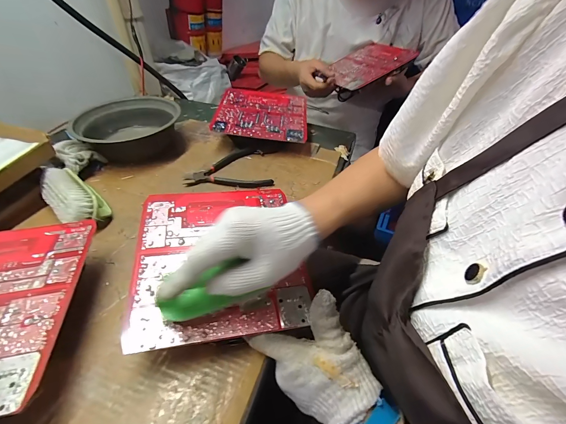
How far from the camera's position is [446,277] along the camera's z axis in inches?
8.31

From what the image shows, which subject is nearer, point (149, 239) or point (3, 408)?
point (3, 408)

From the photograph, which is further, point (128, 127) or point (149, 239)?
point (128, 127)

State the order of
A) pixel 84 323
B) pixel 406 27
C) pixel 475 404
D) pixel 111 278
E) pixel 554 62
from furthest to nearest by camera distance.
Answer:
pixel 406 27 → pixel 111 278 → pixel 84 323 → pixel 554 62 → pixel 475 404

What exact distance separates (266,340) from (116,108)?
55.8 cm

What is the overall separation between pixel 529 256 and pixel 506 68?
141 millimetres

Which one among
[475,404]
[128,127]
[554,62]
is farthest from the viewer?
[128,127]

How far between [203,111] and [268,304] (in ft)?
1.820

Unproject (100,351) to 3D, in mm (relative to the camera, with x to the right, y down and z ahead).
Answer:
(-180, 137, 280)

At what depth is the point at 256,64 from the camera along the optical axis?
148.8 centimetres

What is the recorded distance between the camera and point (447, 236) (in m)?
0.220

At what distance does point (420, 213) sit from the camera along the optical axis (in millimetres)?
250

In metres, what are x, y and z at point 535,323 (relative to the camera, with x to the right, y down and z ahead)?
(0.140, 0.062, 0.158)

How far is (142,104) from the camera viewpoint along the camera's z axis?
0.595 metres

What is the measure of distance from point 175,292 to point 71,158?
36.9 cm

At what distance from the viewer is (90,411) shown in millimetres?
244

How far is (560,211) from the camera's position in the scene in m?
0.150

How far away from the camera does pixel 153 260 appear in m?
0.308

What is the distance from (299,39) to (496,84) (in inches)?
28.98

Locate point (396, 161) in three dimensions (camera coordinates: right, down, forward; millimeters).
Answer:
(119, -53, 299)

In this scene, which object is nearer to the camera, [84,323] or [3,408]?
[3,408]

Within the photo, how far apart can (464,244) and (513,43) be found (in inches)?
5.64

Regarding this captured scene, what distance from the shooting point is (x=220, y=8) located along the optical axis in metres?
1.248
